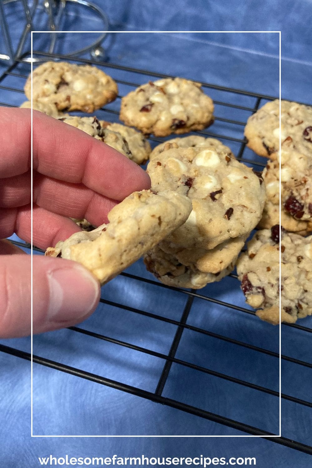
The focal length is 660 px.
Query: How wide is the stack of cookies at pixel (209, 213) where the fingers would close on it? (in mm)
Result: 69 mm
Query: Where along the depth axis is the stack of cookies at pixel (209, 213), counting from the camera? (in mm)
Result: 296 mm
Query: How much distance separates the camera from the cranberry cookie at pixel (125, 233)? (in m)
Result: 0.227 m
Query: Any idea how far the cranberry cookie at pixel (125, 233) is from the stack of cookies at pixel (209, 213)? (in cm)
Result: 7.7 cm
